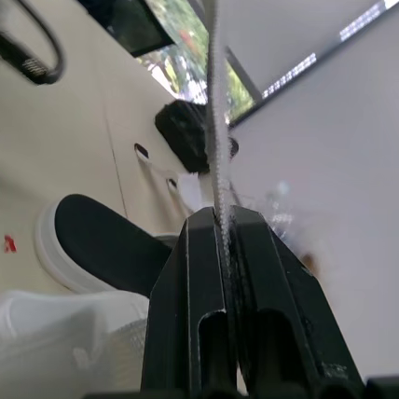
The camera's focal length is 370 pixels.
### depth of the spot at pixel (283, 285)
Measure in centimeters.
~6.4 cm

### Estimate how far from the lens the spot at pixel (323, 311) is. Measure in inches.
~2.5 in

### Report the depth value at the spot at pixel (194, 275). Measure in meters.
~0.068 m

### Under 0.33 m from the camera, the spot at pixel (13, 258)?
yes

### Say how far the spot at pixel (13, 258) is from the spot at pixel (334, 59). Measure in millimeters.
~871 mm

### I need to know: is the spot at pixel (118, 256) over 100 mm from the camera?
yes

